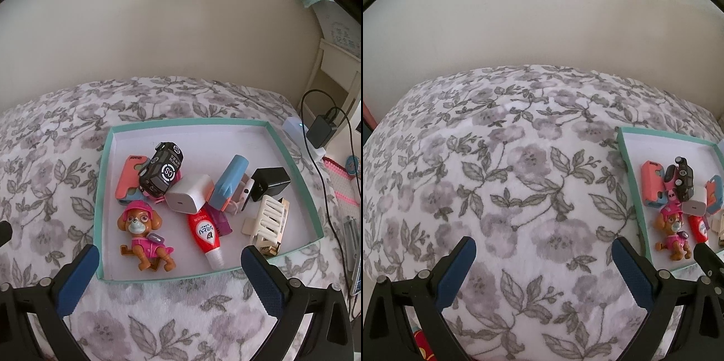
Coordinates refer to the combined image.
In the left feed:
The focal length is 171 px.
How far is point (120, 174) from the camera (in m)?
0.24
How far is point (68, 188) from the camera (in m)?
0.24
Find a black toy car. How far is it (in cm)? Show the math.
Pixel: (161, 169)
Opposite edges: (149, 162), (175, 178)
Apparent span = sqrt((175 - 149)**2 + (178 - 162)**2) = 31 px
Actual span ~ 3.4 cm
Distance = focal length * actual span / apparent span = 171 * 3.4 / 31 = 18.8 cm
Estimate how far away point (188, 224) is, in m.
0.19
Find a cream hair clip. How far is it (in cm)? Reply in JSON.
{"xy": [268, 222], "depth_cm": 15.5}
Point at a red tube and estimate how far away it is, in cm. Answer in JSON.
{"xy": [206, 236], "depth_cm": 17.7}
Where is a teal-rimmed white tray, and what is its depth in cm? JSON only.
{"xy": [103, 155], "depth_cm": 22.7}
